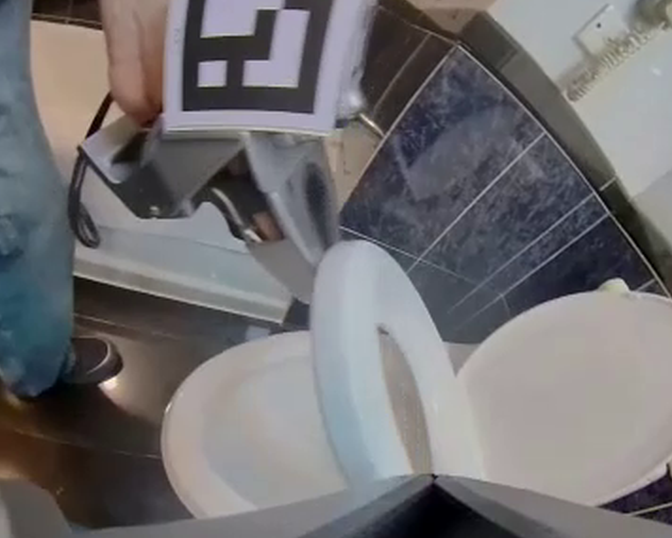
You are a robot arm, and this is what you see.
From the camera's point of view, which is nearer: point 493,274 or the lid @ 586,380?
The lid @ 586,380 sits closer.
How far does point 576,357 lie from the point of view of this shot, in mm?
I'd say 337 millimetres.
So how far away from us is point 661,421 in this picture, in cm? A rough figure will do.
Somewhere near 18 centimetres.
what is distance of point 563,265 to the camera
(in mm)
Maybe 618 millimetres.
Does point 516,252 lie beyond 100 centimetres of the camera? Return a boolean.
False
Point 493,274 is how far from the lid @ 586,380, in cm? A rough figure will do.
approx 46 centimetres
